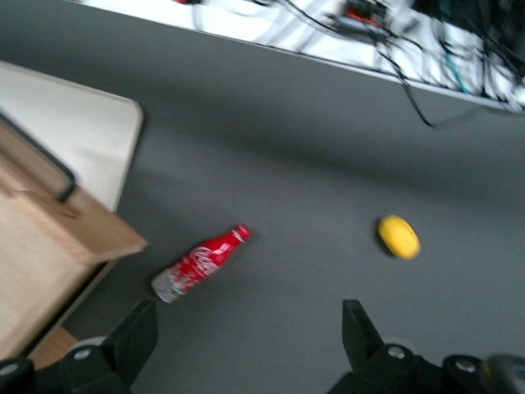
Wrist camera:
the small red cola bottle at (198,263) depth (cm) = 54.8
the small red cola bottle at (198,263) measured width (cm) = 5.5
